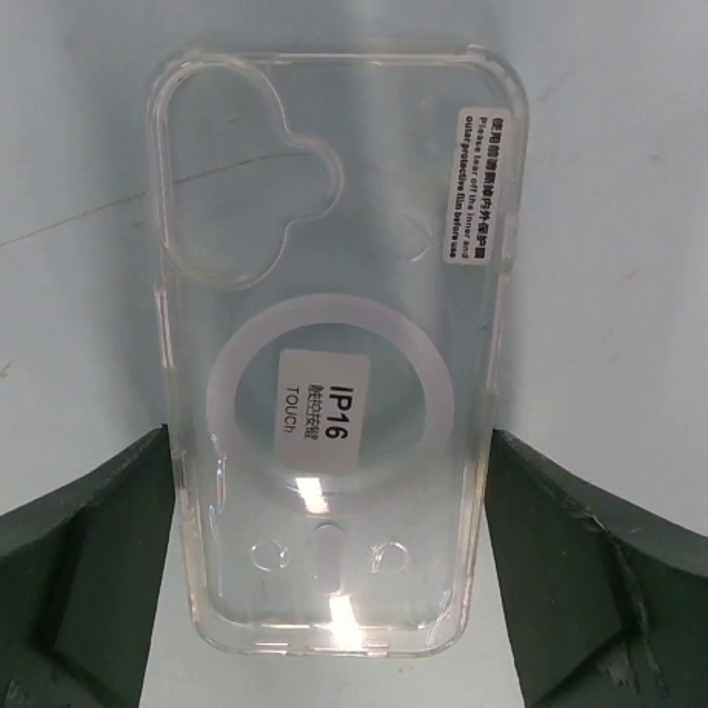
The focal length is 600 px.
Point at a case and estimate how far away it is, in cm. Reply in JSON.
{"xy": [337, 191], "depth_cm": 12.5}
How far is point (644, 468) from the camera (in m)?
0.149
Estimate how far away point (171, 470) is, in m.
0.139
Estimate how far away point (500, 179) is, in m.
0.123
